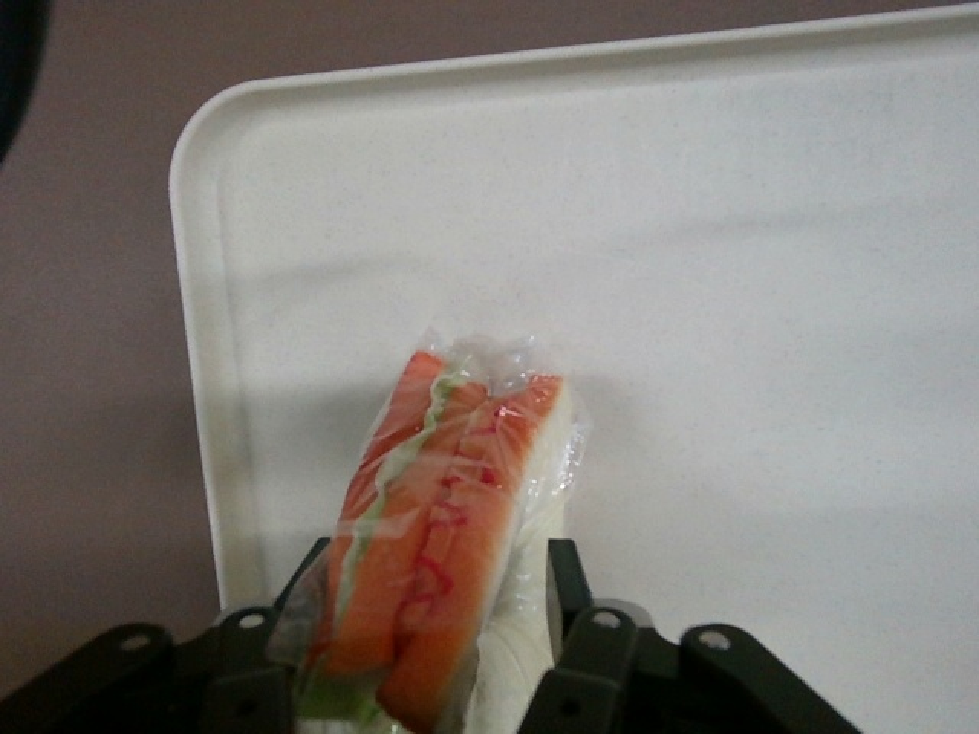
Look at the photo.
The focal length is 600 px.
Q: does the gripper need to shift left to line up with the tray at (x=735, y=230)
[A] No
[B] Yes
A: [A] No
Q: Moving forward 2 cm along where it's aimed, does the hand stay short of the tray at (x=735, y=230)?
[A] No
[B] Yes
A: [B] Yes
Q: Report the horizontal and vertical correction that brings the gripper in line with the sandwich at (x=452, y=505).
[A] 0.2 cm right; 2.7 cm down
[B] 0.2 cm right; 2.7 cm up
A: [B] 0.2 cm right; 2.7 cm up
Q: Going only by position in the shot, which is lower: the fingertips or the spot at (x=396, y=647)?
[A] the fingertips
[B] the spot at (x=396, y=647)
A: [B] the spot at (x=396, y=647)
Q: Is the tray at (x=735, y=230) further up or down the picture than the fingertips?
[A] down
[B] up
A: [B] up
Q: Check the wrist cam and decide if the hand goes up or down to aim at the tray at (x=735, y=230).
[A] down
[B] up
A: [B] up
